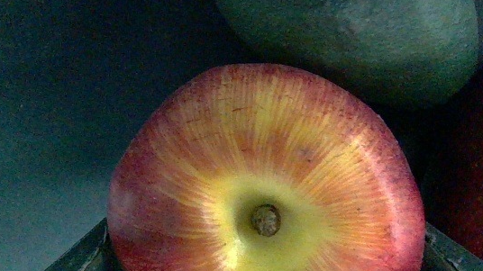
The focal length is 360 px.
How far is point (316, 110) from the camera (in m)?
0.070
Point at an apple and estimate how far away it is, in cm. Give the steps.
Position in the image: (266, 211)
Endpoints: (108, 209), (422, 209)
Apparent size = 422 - 108 = 314 px
Real size ≈ 6.6 cm
Depth = focal length * real size / apparent size = 360 * 6.6 / 314 = 7.6 cm
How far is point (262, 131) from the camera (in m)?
0.069
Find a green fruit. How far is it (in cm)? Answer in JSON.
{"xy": [362, 4], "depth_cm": 8.4}
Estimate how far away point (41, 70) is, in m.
0.141
